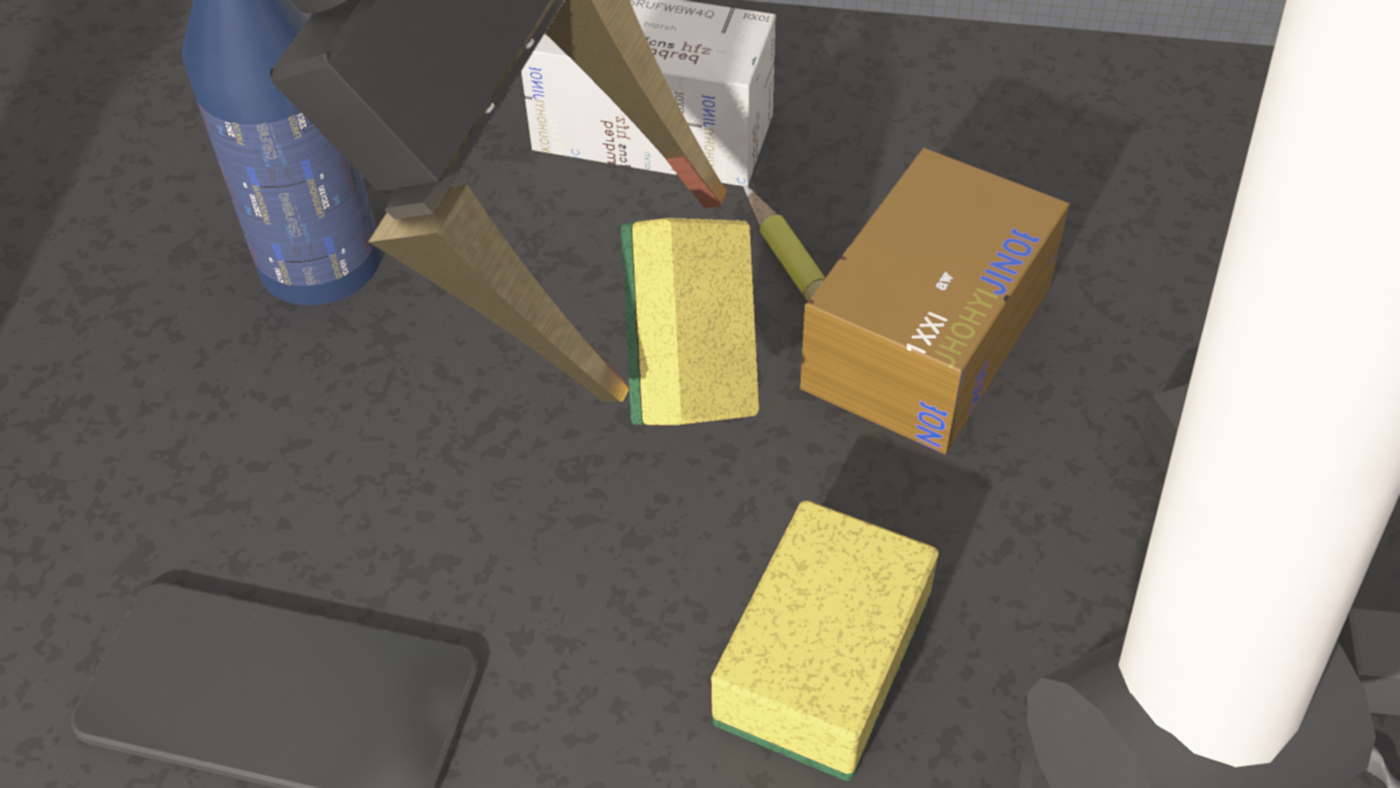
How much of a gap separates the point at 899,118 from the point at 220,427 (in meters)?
0.41

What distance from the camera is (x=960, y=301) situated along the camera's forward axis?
70.1cm

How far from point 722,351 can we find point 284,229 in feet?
0.79

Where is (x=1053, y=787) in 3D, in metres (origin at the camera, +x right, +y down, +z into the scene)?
(0.130, 0.144, 0.559)

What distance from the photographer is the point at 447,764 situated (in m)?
0.63

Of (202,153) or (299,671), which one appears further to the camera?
(202,153)

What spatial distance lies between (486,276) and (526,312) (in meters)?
0.03

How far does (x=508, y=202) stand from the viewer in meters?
0.84

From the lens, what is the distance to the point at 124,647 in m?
0.66

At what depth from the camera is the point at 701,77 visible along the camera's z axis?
78.9 centimetres

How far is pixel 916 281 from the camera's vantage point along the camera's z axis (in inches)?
27.93

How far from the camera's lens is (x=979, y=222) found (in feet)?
2.40

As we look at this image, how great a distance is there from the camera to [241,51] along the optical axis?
671 mm

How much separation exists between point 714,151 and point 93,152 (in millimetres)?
355

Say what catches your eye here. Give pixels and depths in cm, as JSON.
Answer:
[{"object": "sponge", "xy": [689, 320], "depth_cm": 64.1}, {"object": "box", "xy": [931, 298], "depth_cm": 70.3}]

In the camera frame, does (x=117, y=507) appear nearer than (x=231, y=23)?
No

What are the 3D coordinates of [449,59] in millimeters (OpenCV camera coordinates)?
(-89, -119, 541)

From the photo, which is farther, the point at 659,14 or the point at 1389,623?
the point at 659,14
